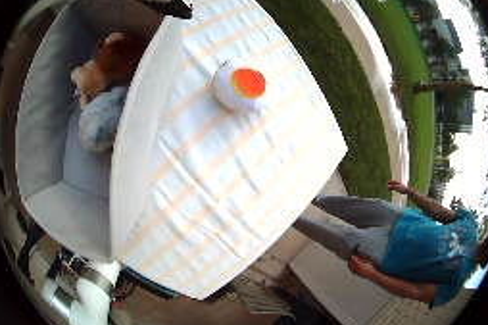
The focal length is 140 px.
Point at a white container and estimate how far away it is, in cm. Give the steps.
Location: (239, 85)
Endpoints: (214, 86), (264, 86)
Size in pixels = 264 − 214 = 50 px
Actual size ≈ 8.9 cm
Depth = focal length × actual size ÷ size in pixels = 140 × 8.9 ÷ 50 = 24.9 cm
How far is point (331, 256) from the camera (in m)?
1.173
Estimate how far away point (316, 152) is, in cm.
39.3
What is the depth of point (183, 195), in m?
0.273
